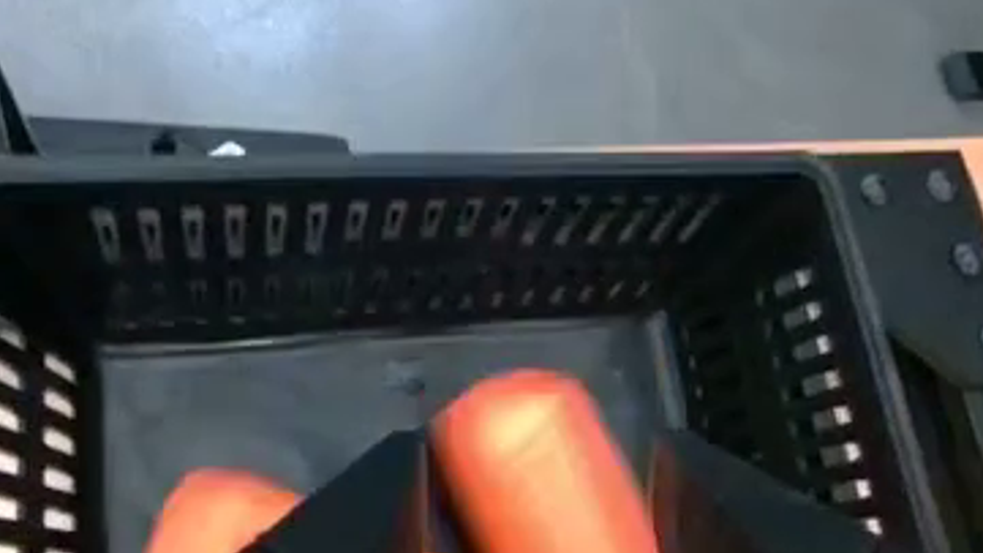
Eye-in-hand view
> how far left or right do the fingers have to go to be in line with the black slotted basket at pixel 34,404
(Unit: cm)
7.9 cm left
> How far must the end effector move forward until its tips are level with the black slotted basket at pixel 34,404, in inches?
1.2 in
